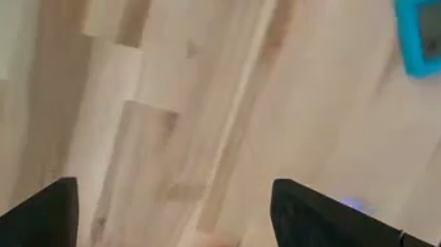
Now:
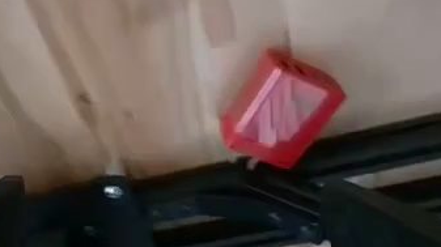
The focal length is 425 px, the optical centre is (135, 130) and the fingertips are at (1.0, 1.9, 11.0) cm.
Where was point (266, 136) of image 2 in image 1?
out of view
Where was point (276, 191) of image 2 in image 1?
out of view
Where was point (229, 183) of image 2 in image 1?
out of view
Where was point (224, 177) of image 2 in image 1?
out of view
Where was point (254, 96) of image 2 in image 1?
out of view
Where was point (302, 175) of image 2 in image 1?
out of view
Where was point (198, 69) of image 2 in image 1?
[181, 240]
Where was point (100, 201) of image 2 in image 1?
out of view
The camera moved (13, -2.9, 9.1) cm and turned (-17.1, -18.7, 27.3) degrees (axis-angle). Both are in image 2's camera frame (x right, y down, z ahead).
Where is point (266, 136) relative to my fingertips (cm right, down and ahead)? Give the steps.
In image 1: out of view, so can't triangulate
Estimated depth ≈ 24.0 cm
Right of the camera = (x − centre x) × depth ÷ focal length = (266 − 135) × 24.0 ÷ 425 = 7.4 cm
Down from the camera = (y − centre y) × depth ÷ focal length = (136 − 130) × 24.0 ÷ 425 = 0.3 cm
Offset = (right, down, depth) − fingertips = (7.4, 0.3, 24.0) − (1.0, 1.9, 11.0) = (6.4, -1.6, 13.0) cm
Is that point where the fingertips would close? no
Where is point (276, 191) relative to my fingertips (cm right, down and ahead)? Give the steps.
In image 1: out of view, so can't triangulate
Estimated depth ≈ 25.3 cm
Right of the camera = (x − centre x) × depth ÷ focal length = (276 − 135) × 25.3 ÷ 425 = 8.4 cm
Down from the camera = (y − centre y) × depth ÷ focal length = (191 − 130) × 25.3 ÷ 425 = 3.6 cm
Offset = (right, down, depth) − fingertips = (8.4, 3.6, 25.3) − (1.0, 1.9, 11.0) = (7.4, 1.7, 14.3) cm
Is that point where the fingertips would close? no
